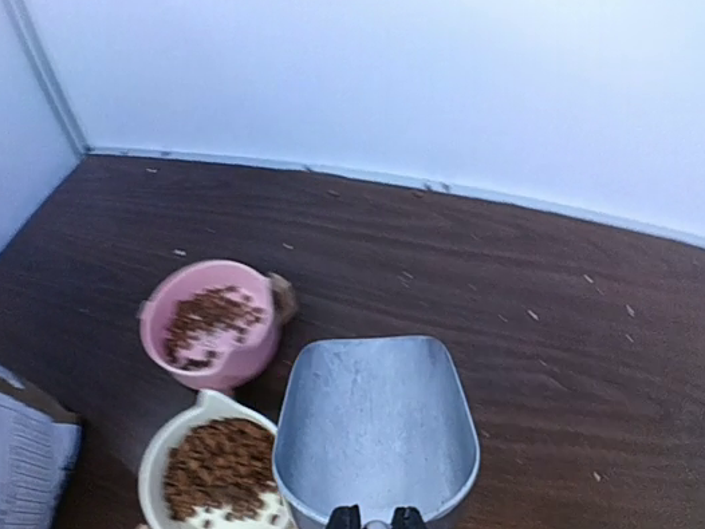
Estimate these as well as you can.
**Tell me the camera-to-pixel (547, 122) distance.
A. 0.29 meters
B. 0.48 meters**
B

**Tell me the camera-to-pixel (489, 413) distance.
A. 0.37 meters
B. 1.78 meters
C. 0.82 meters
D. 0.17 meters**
A

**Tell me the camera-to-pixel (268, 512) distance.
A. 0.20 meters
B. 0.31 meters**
B

